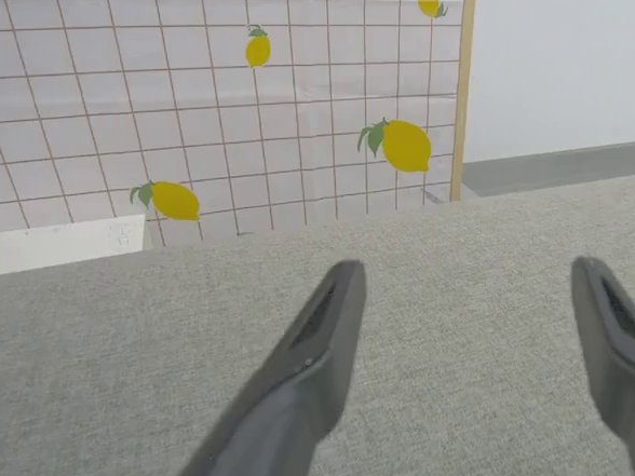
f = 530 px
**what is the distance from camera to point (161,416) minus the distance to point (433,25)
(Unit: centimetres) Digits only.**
-55

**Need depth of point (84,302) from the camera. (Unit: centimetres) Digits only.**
25

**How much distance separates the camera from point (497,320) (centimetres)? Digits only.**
20

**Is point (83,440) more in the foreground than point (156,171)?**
Yes.

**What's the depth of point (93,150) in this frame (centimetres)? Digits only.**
73

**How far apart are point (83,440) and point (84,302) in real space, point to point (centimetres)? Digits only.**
8

